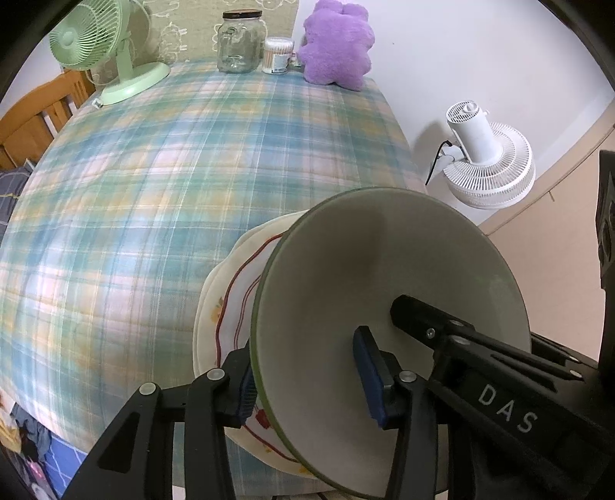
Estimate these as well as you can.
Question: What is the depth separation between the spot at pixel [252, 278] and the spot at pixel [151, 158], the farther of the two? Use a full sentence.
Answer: The depth of the spot at pixel [151, 158] minus the depth of the spot at pixel [252, 278] comes out to 7.5 centimetres.

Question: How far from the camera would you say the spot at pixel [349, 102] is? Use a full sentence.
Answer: Seen from the camera, the spot at pixel [349, 102] lies at a depth of 34.1 centimetres.

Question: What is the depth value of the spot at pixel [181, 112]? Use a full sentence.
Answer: The z-distance from the camera to the spot at pixel [181, 112] is 26.0 centimetres.

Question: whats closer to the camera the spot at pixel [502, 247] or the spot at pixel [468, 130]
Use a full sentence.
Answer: Between the spot at pixel [468, 130] and the spot at pixel [502, 247], the nearer to the camera turns out to be the spot at pixel [468, 130].

